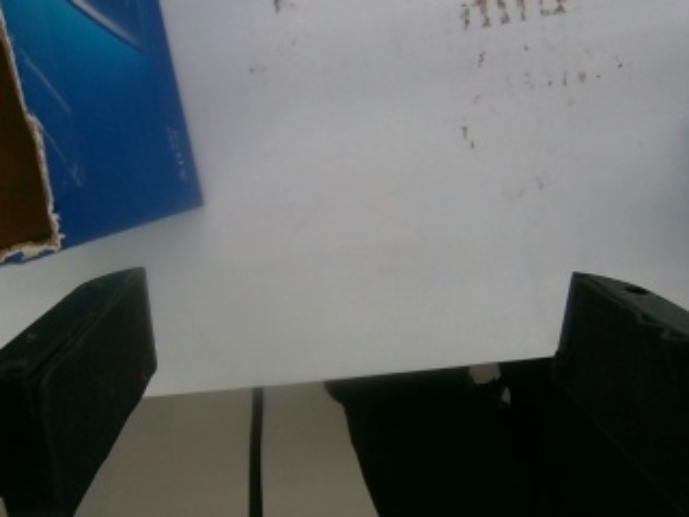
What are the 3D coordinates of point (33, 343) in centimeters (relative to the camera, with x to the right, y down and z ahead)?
(-4.6, 1.3, 6.5)

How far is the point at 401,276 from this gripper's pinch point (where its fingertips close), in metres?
0.220

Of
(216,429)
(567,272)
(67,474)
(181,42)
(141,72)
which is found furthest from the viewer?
(216,429)

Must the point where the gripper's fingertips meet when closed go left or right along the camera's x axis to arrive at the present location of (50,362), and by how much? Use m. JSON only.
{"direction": "left", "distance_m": 0.041}

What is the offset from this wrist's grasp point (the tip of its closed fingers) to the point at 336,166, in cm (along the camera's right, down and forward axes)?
(-0.6, -6.9, 20.0)

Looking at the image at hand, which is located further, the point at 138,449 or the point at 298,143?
the point at 138,449

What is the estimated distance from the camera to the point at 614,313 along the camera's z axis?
0.083 m

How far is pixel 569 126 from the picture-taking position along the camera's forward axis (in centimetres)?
30.8

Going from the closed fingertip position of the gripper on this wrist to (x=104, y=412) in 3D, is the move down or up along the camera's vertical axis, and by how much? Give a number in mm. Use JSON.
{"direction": "down", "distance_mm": 19}

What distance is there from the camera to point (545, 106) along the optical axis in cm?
30.5

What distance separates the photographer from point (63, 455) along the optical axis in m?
0.063

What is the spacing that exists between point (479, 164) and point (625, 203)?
98 mm

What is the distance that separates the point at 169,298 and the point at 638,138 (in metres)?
0.332

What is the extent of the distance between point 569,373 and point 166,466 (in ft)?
4.027

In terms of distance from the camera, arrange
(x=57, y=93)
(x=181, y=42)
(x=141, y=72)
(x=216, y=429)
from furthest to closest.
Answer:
(x=216, y=429) → (x=181, y=42) → (x=141, y=72) → (x=57, y=93)

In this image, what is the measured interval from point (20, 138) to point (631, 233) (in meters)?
0.396

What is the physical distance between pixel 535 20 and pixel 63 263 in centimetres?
36.0

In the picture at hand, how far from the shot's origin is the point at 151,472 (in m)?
1.118

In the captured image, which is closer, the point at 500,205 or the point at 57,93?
the point at 57,93

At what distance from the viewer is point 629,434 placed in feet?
0.265

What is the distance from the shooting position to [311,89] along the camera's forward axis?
0.303 meters

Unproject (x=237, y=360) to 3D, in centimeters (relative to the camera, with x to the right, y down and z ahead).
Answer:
(-8.0, 7.7, 34.5)

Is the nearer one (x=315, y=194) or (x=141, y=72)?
(x=141, y=72)

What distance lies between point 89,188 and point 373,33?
20.1 centimetres

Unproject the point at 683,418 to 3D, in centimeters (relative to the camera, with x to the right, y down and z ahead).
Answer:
(4.8, 2.3, 7.0)

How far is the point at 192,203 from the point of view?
29.8cm

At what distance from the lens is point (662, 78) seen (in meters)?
0.301
